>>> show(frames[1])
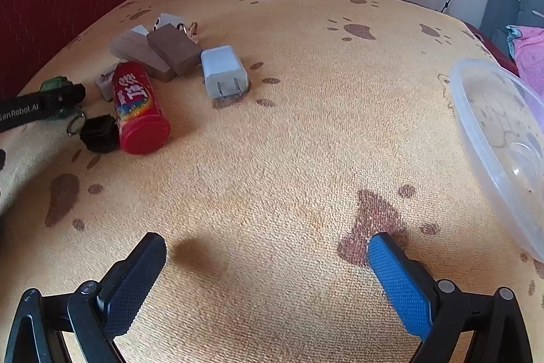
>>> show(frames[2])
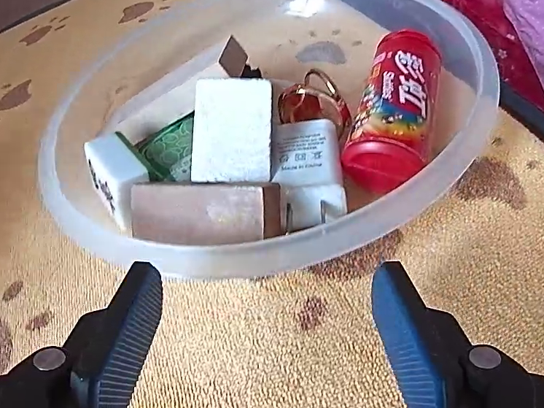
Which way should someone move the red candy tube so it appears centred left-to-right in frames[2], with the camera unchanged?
left
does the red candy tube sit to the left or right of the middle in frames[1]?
left
